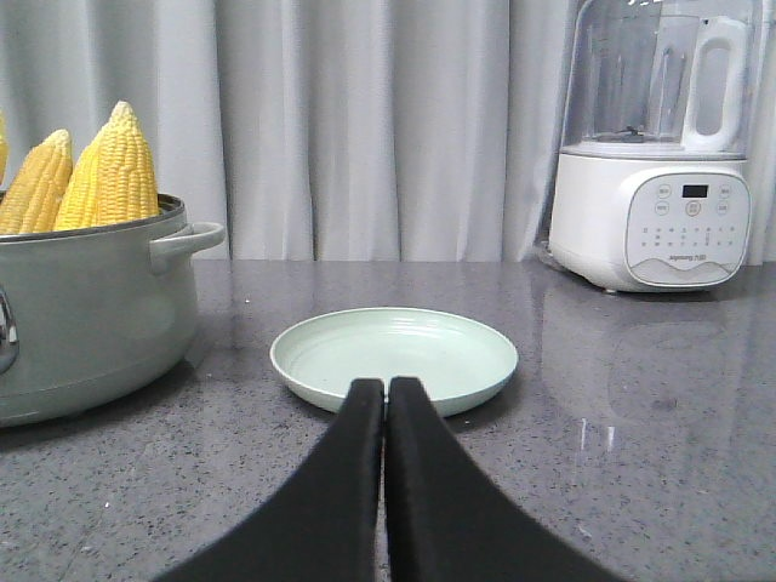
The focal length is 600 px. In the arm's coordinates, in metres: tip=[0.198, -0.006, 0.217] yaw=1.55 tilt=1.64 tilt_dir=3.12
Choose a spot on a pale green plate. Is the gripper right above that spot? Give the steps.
Pale green plate: pixel (458, 357)
Where the gripper would land: below the picture
Offset right in the picture ≈ 0.063 m
Offset up in the picture ≈ 0.361 m
Picture right, in the arm's axes = (cos(yaw), sin(yaw)) = (cos(1.55), sin(1.55)) = (0.021, 1.000)
Picture up, in the arm's axes = (-sin(yaw), cos(yaw)) = (-1.000, 0.021)
Move = offset right × picture right + offset up × picture up = 0.063 × (0.021, 1.000) + 0.361 × (-1.000, 0.021) = (-0.360, 0.071) m
Goal = tip + move = (0.198, -0.006) + (-0.360, 0.071) = (-0.162, 0.065) m
Distance to move = √((-0.360)² + 0.071²) = 0.367 m
Lined up (within 0.02 m)? 0.367 ≥ 0.02, so no
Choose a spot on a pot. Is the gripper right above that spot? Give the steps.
Pot: pixel (98, 302)
Where the gripper would land: below the picture
Offset right in the picture ≈ -0.184 m
Offset up in the picture ≈ 0.265 m
Picture right, in the arm's axes = (cos(yaw), sin(yaw)) = (cos(1.55), sin(1.55)) = (0.021, 1.000)
Picture up, in the arm's axes = (-sin(yaw), cos(yaw)) = (-1.000, 0.021)
Move = offset right × picture right + offset up × picture up = -0.184 × (0.021, 1.000) + 0.265 × (-1.000, 0.021) = (-0.269, -0.178) m
Goal = tip + move = (0.198, -0.006) + (-0.269, -0.178) = (-0.071, -0.184) m
Distance to move = √((-0.269)² + (-0.178)²) = 0.323 m
Lined up (within 0.02 m)? 0.323 ≥ 0.02, so no
